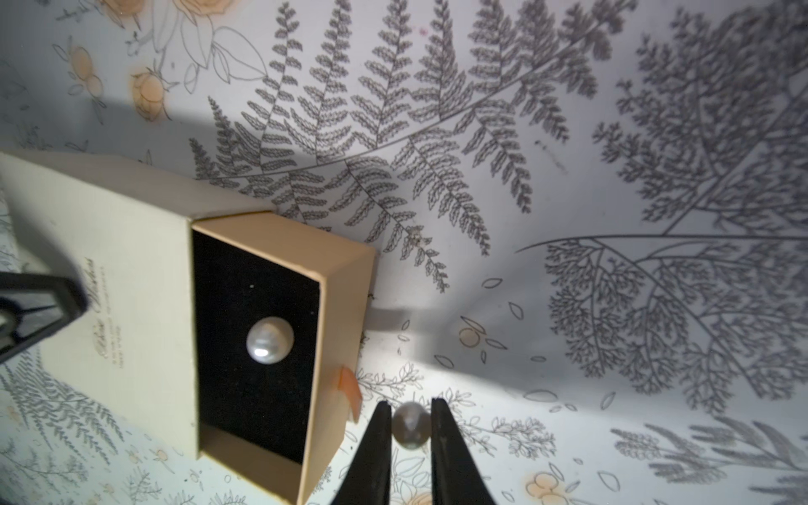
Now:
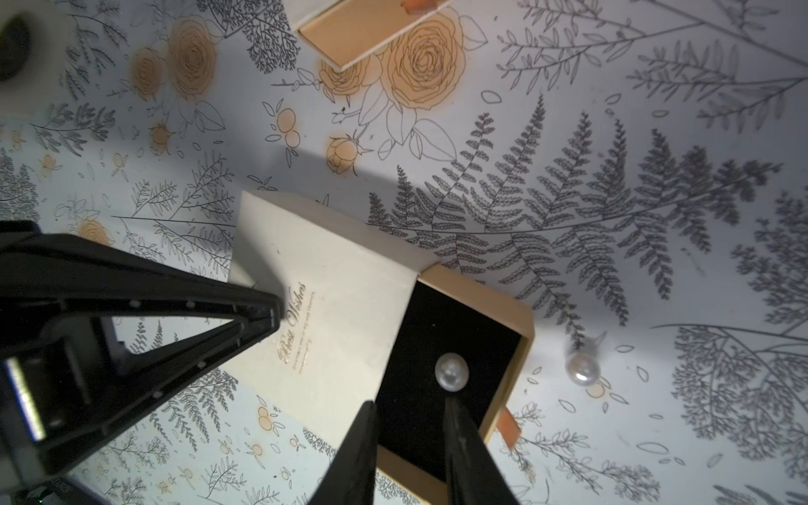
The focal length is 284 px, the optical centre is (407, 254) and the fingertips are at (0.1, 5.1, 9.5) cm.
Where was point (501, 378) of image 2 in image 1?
[316, 338]
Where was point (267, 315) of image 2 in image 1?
[47, 304]
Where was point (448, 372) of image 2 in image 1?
[260, 340]
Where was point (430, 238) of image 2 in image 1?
[263, 183]
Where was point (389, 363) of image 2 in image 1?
[199, 340]
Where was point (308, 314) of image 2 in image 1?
[106, 295]
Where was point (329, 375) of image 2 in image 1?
[146, 365]
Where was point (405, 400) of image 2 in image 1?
[247, 381]
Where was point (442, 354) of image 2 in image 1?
[259, 320]
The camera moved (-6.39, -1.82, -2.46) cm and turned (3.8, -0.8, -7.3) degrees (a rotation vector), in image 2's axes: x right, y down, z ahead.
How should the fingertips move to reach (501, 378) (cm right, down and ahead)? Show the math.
Match in image 1: (316, 338)
Lens distortion: small
Without the rotation = (316, 338) rotated by (-3.8, 0.8, 7.3) degrees = (307, 346)
Parallax in x = 307 - 501 = -194 px
Pixels from centre = 307 - 407 = -100 px
Depth = (focal length × move right - pixels from centre × move ahead) / parallax = (284 × (-6.39) - (-100) × (-2.46)) / (-194) = (-1814.76 - 246) / (-194) = -2060.76 / (-194) = 10.6 cm
Right of the camera ≈ 3.5 cm
Down from the camera ≈ 4.3 cm
From the fingertips = (right, down, depth) - fingertips = (3.5, 4.3, 10.6) - (0.1, 5.1, 9.5) = (3.4, -0.8, 1.1) cm
Between the fingers? maybe
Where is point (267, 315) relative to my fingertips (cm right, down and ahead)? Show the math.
Match in image 1: (47, 304)
Lens distortion: small
Without the rotation = (47, 304) rotated by (-3.8, 0.8, 7.3) degrees = (50, 277)
Parallax in x = 50 - 267 = -217 px
Pixels from centre = 50 - 407 = -357 px
Depth = (focal length × move right - pixels from centre × move ahead) / parallax = (284 × (-6.39) - (-357) × (-2.46)) / (-217) = (-1814.76 - 878.22) / (-217) = -2692.98 / (-217) = 12.4 cm
Right of the camera ≈ -6.1 cm
Down from the camera ≈ 2.5 cm
From the fingertips = (right, down, depth) - fingertips = (-6.1, 2.5, 12.4) - (0.1, 5.1, 9.5) = (-6.2, -2.6, 2.9) cm
Between the fingers? no
